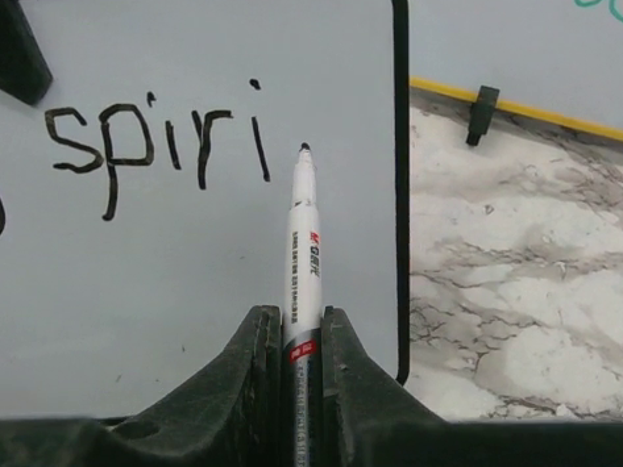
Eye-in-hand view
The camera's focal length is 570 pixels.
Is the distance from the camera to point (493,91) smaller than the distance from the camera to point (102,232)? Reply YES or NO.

NO

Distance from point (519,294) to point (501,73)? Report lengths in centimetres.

approx. 15 centimetres

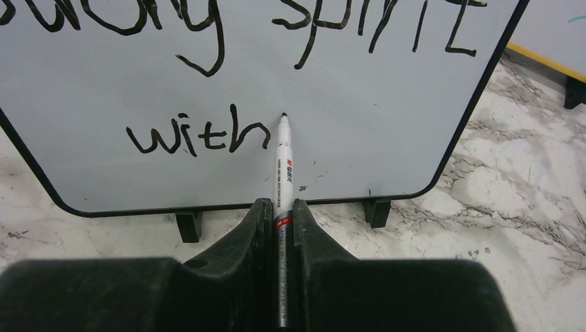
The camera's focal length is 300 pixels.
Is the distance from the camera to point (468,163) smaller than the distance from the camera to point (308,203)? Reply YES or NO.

NO

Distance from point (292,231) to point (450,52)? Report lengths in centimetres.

approx. 15 centimetres

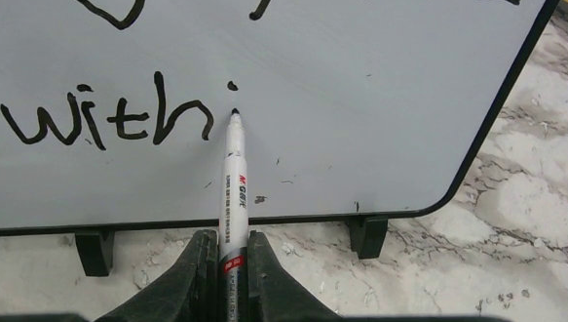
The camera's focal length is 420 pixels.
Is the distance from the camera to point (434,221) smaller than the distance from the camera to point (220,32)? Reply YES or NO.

NO

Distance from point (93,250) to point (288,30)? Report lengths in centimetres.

approx. 15 centimetres

